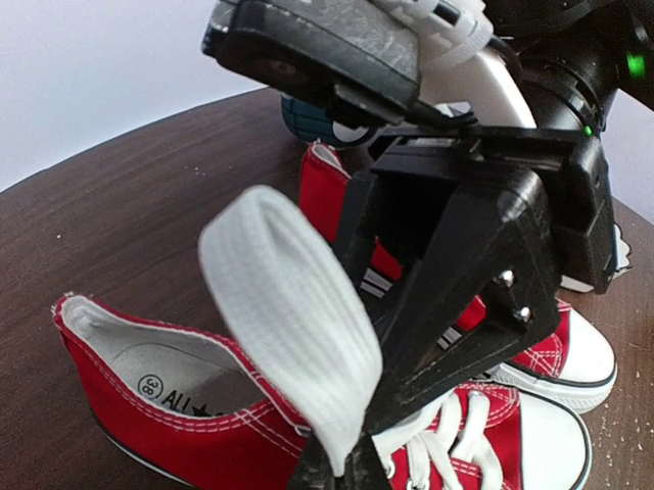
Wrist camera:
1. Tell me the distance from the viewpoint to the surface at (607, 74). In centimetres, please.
The depth of the surface at (607, 74) is 10.6 centimeters.
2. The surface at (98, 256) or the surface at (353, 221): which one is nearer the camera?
Of the surface at (353, 221) and the surface at (98, 256), the one nearer the lens is the surface at (353, 221).
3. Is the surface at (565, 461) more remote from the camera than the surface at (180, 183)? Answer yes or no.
No
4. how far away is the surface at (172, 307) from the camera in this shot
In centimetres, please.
The surface at (172, 307) sits 19.6 centimeters from the camera.
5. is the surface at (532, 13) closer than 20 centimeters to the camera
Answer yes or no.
Yes
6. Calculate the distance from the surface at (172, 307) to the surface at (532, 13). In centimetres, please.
The estimated distance from the surface at (532, 13) to the surface at (172, 307) is 24.0 centimeters.
